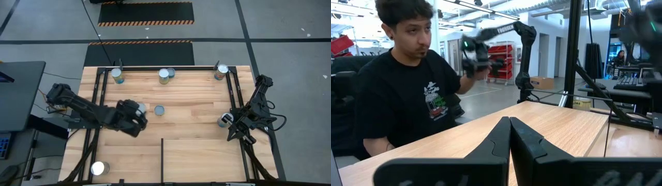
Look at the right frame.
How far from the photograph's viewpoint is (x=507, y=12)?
15.462 ft

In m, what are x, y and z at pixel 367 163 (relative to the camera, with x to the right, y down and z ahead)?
(-0.151, 0.083, 0.195)

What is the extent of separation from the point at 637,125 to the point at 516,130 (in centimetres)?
75.5

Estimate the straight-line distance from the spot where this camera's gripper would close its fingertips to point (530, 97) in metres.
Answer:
0.90

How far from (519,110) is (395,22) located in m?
0.45

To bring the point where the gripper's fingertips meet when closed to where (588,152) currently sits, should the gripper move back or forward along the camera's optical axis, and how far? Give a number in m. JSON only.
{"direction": "forward", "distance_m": 0.115}

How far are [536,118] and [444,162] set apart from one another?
31.8cm

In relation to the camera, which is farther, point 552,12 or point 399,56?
point 552,12

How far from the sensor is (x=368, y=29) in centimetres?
390.5

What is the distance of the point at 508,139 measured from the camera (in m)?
0.07

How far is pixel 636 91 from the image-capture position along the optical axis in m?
0.93

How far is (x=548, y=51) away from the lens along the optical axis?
15.825 feet

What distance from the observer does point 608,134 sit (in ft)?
1.82

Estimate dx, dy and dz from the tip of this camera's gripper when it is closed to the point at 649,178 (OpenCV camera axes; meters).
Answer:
(0.023, 0.000, -0.073)

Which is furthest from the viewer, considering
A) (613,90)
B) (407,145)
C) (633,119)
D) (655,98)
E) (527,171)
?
(613,90)

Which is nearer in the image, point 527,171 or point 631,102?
point 527,171

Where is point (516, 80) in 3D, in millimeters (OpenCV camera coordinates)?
(117, -71, 931)

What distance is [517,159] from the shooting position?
84mm

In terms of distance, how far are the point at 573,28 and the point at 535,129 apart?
60.9 cm

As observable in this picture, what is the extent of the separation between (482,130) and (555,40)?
16.718ft

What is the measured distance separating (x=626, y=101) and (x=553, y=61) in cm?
417.7

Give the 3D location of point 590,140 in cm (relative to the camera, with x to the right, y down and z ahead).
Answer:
(13.8, 6.8, 24.1)

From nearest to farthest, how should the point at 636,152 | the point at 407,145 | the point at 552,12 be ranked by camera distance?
the point at 407,145
the point at 636,152
the point at 552,12

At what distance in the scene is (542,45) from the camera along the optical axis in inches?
188.96

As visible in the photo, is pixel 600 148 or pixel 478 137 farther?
pixel 600 148

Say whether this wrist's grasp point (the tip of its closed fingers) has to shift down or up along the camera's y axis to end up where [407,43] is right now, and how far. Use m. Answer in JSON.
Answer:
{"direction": "up", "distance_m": 0.182}

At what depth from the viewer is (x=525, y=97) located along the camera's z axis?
3.108ft
